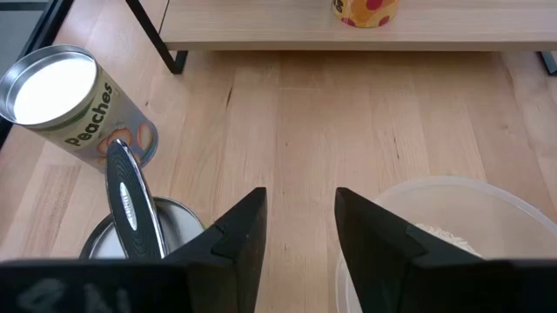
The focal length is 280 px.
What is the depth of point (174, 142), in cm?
27.6
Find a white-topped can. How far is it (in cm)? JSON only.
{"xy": [63, 99], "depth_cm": 18.6}
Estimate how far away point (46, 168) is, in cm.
27.2
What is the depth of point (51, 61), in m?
0.201
